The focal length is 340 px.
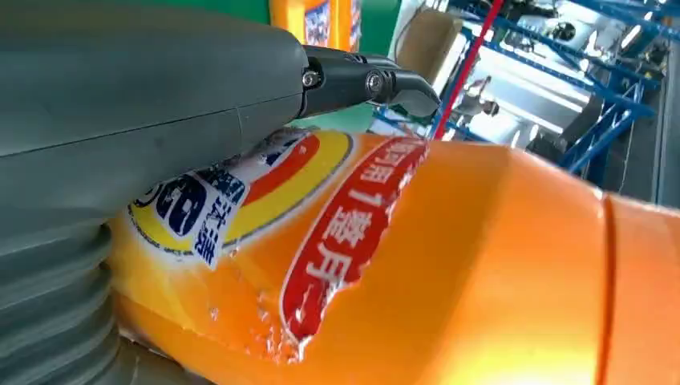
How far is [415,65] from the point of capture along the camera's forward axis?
3.242 feet
